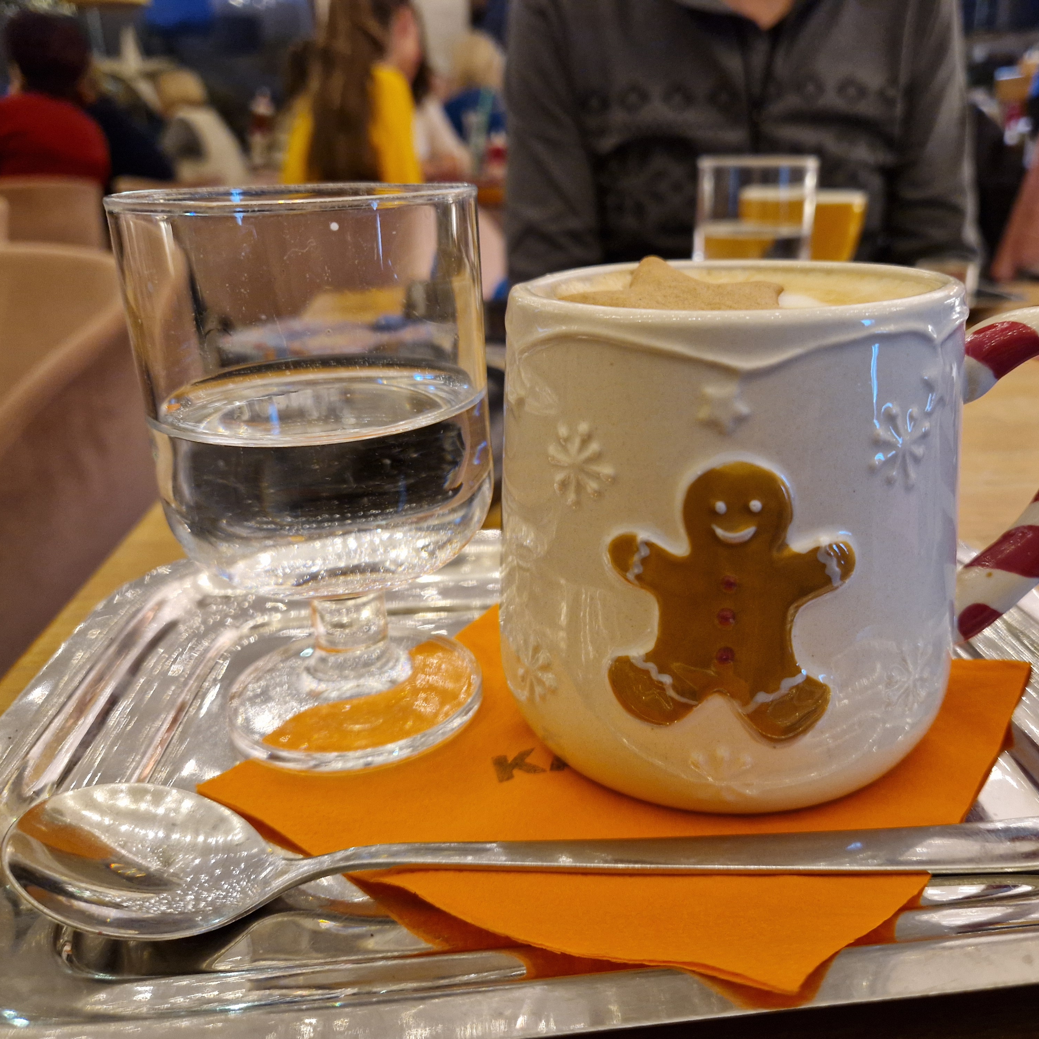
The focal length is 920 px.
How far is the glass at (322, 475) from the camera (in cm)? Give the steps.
Edge pixels: (288, 187), (333, 770)
Real span ≈ 11.8 cm
Span in pixels = √((333 − 288)² + (770 − 187)²) = 585 px
Depth = focal length × real span / span in pixels = 920 × 11.8 / 585 = 18.6 cm
